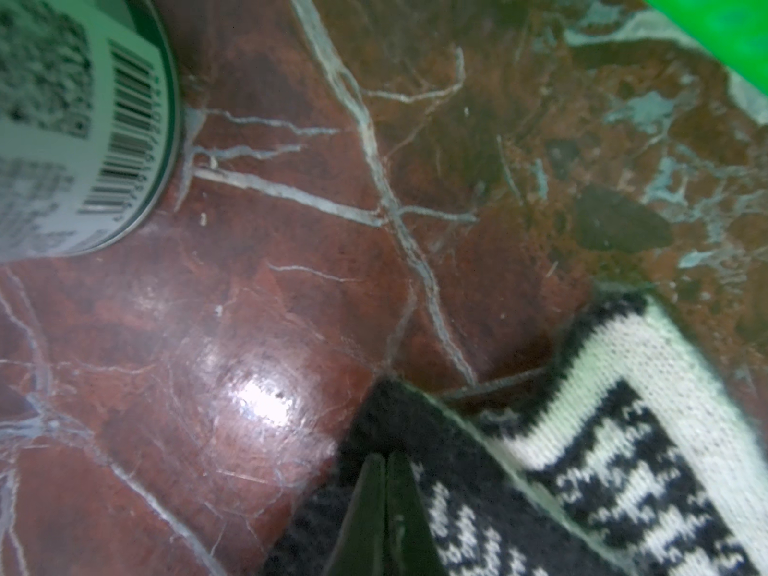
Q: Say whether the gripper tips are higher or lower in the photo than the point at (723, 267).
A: Lower
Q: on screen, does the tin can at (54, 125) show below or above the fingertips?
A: Above
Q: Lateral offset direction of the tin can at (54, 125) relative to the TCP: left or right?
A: Left
